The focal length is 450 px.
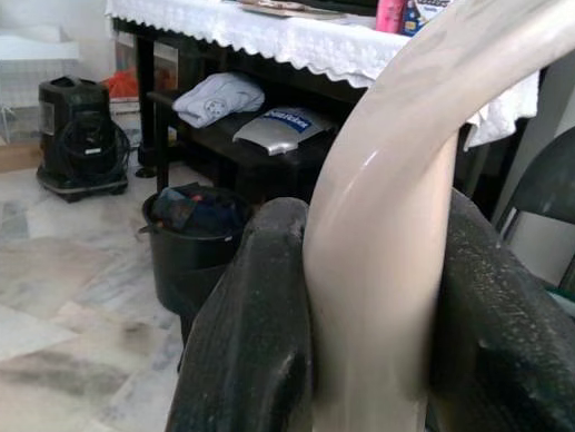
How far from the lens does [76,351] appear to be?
1009 mm

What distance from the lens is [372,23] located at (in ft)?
3.406

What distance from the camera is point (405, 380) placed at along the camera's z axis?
7.0cm

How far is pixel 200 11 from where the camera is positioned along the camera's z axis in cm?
121.2

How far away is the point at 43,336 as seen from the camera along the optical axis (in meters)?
1.035

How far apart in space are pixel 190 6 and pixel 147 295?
0.816 meters

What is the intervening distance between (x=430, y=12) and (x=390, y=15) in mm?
89

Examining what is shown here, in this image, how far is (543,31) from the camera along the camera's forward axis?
0.066 meters

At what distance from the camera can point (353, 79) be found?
36.74 inches

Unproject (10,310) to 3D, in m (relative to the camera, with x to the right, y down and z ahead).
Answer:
(-0.680, 0.231, 1.093)

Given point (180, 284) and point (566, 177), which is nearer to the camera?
point (566, 177)

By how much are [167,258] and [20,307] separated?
0.395 metres

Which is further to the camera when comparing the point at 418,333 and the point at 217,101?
the point at 217,101

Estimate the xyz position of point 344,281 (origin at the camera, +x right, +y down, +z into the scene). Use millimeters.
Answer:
(8, 9, 63)

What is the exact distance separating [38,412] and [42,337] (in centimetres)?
19.8

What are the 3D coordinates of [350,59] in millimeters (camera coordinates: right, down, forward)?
(137, -334, 931)

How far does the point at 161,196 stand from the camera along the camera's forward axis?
3.786 ft

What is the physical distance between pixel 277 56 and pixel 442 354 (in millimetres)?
1072

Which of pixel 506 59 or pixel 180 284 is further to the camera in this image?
pixel 180 284

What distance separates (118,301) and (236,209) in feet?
1.296

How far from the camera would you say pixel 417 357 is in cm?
6.9

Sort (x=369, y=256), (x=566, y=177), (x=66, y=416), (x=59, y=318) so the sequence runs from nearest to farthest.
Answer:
(x=369, y=256) → (x=566, y=177) → (x=66, y=416) → (x=59, y=318)

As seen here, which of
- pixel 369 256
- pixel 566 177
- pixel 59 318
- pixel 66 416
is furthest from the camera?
pixel 59 318
